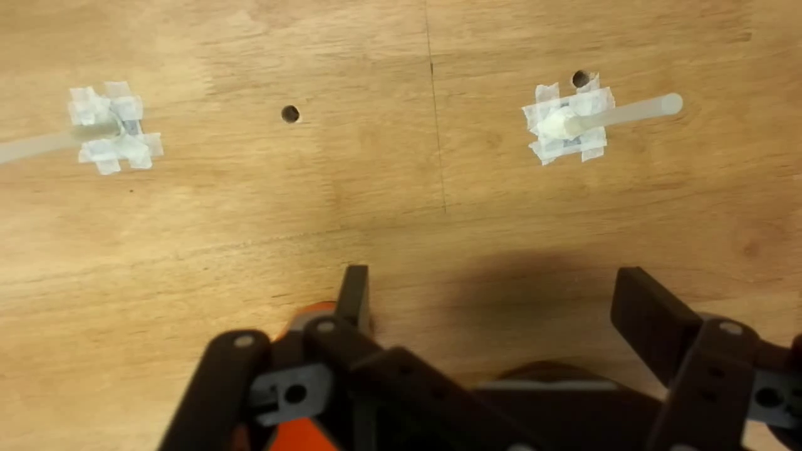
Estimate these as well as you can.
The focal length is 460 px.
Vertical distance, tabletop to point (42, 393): 0.0 centimetres
